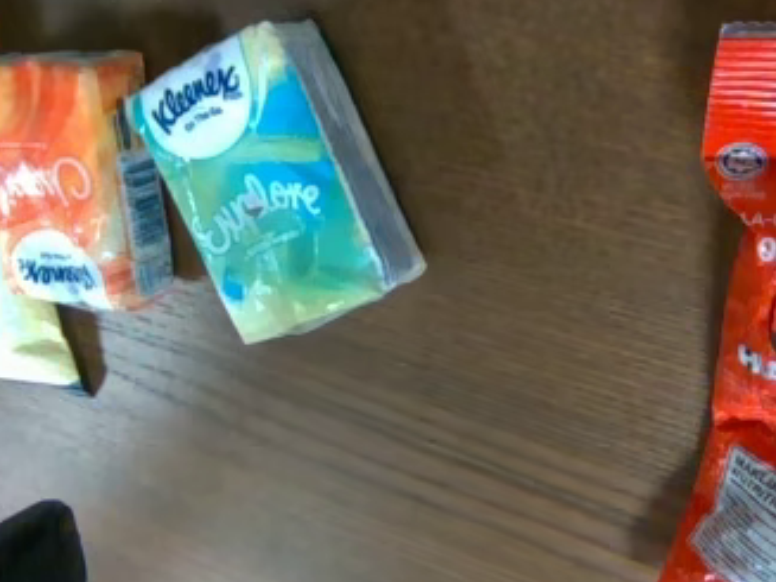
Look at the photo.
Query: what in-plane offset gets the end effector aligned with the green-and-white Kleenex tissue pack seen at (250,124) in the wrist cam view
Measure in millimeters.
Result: 50 mm left and 23 mm up should do it.
